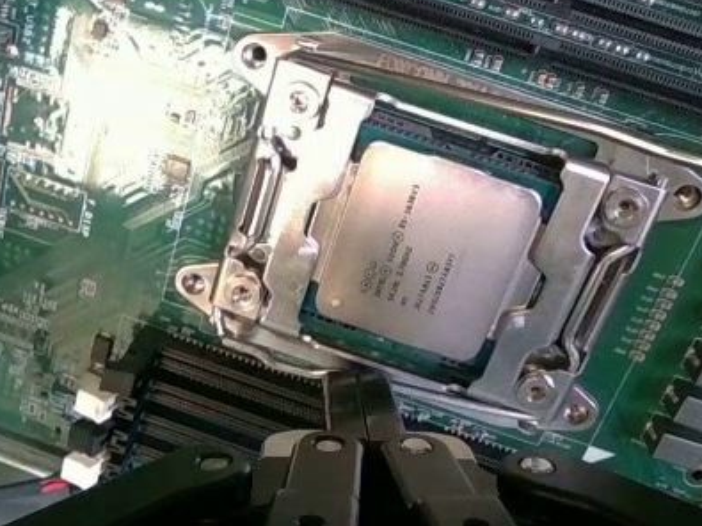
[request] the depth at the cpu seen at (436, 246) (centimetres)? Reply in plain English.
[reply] In camera coordinates, the cpu seen at (436, 246) has a depth of 14.6cm.
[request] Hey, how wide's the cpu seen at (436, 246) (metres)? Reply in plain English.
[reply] The span of the cpu seen at (436, 246) from edge to edge is 0.039m.
